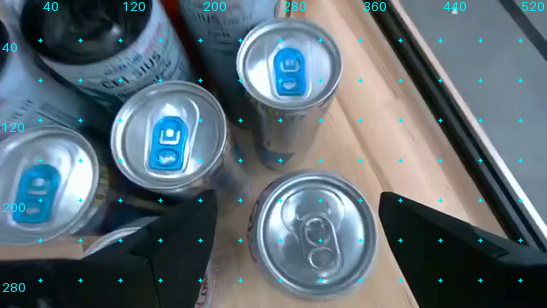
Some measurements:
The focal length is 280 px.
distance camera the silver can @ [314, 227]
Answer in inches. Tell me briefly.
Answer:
Its depth is about 4.9 inches.
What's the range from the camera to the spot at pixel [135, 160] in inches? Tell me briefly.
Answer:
That's 4.8 inches.
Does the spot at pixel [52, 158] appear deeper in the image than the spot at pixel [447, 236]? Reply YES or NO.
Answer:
YES
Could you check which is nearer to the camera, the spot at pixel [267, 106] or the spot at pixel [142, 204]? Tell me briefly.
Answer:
I'd say the spot at pixel [267, 106].
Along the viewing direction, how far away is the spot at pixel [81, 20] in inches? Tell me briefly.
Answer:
4.6 inches.
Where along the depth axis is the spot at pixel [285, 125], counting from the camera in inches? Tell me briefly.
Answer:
That's 5.8 inches.
